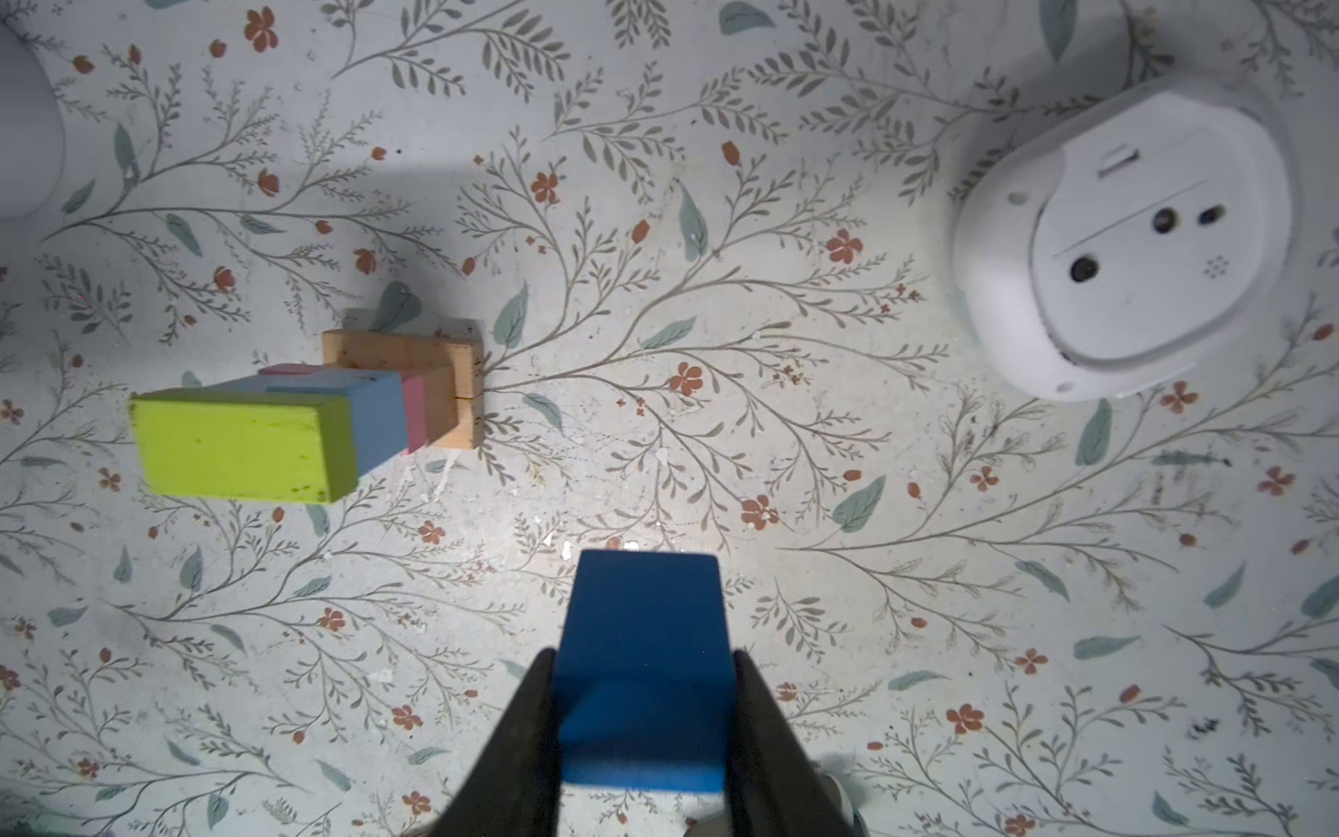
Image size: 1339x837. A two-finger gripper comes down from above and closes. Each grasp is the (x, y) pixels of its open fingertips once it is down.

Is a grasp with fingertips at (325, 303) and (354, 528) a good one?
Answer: Yes

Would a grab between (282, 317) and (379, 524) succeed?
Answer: Yes

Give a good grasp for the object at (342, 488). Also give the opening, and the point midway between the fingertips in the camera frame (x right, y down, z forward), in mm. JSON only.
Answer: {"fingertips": [[303, 318], [332, 515]], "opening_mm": 69, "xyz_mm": [-119, 5, 170]}

